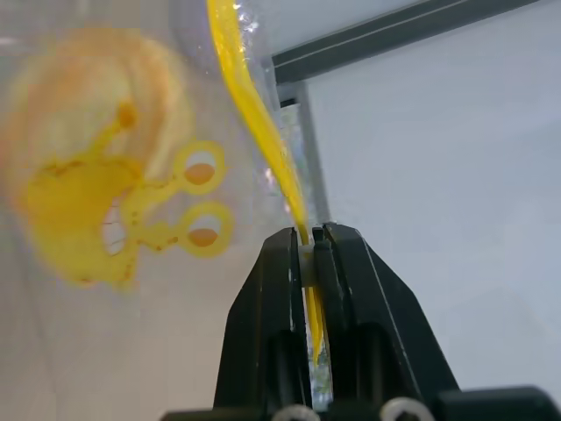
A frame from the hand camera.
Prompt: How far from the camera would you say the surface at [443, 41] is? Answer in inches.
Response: Around 24 in.

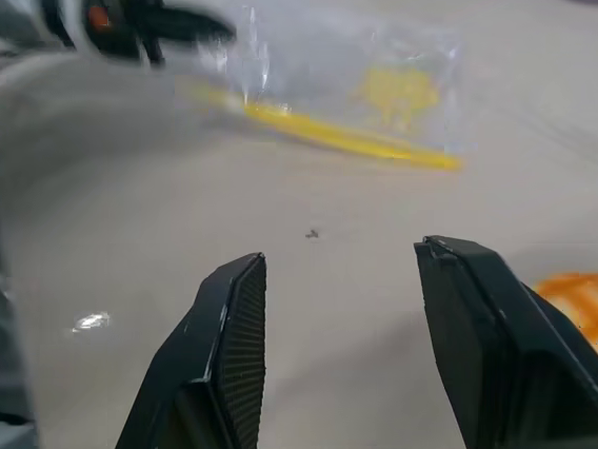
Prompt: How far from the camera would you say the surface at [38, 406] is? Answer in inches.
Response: Around 8 in.

